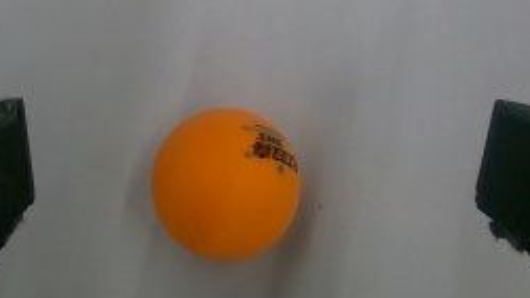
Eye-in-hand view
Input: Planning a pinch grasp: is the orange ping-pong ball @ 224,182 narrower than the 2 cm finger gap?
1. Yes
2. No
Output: 2
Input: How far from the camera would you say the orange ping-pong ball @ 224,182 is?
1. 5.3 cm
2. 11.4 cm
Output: 2
